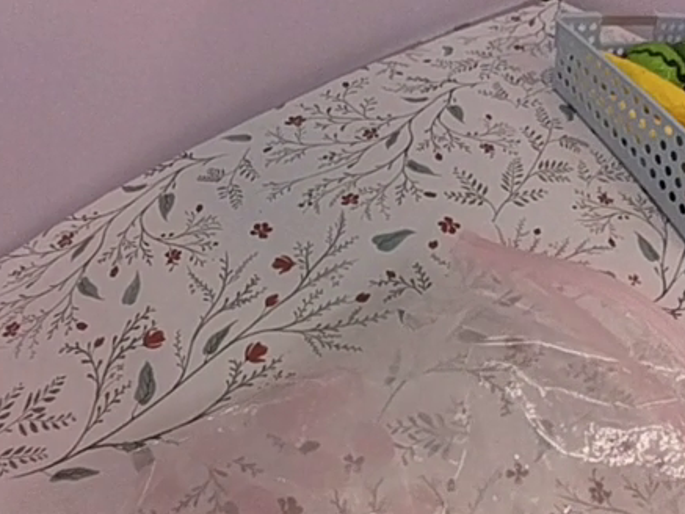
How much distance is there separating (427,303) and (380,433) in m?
0.10

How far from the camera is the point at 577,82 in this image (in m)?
0.48

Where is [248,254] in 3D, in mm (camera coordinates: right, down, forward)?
(-69, -2, 391)

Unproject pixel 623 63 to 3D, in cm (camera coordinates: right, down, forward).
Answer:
(26.2, -18.7, 43.7)

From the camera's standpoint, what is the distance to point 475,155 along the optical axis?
0.45 metres

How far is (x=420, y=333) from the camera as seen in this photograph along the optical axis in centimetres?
33.8

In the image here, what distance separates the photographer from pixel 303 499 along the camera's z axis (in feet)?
0.89

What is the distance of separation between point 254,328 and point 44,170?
0.24m

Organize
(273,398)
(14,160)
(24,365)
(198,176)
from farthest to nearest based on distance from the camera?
(198,176), (14,160), (24,365), (273,398)

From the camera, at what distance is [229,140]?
488 millimetres

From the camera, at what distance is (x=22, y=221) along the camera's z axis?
1.362ft

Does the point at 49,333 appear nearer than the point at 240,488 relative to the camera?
No

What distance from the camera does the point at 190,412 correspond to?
30.9 cm

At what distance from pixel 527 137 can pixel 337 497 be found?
1.175 ft

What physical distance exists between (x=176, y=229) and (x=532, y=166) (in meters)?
0.30

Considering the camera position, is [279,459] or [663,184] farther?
[663,184]

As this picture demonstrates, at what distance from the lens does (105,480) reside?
0.28 metres

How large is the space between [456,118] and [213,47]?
236 millimetres

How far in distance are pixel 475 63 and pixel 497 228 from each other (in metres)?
0.26

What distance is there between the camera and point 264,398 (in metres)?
0.31

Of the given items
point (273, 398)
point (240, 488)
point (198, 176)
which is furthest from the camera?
point (198, 176)

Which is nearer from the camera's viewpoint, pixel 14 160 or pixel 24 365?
pixel 24 365

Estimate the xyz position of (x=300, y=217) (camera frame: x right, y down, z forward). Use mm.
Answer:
(-33, -31, 413)
